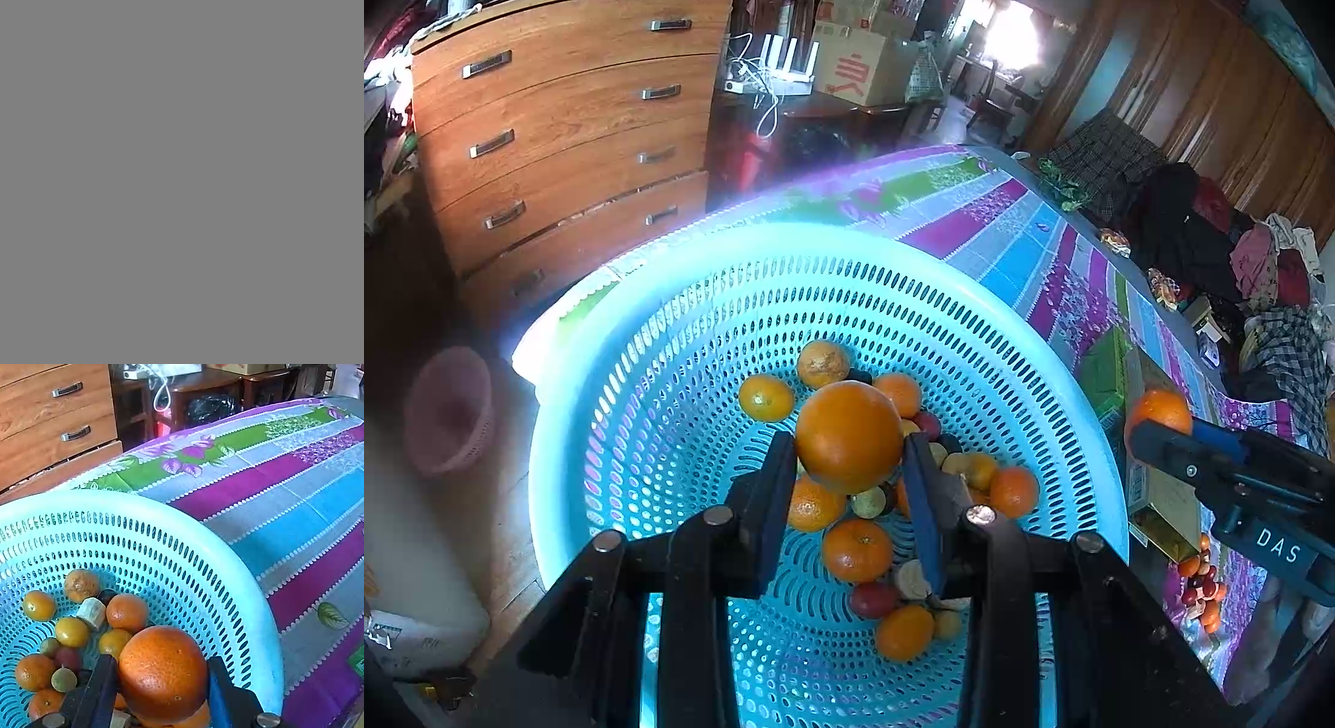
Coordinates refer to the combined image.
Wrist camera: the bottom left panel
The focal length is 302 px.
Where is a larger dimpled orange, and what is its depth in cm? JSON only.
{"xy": [162, 672], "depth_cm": 10.5}
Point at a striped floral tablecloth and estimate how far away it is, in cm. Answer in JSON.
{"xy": [334, 497], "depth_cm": 46.3}
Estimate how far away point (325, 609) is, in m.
0.344
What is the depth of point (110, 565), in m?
0.343
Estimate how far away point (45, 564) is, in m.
0.331
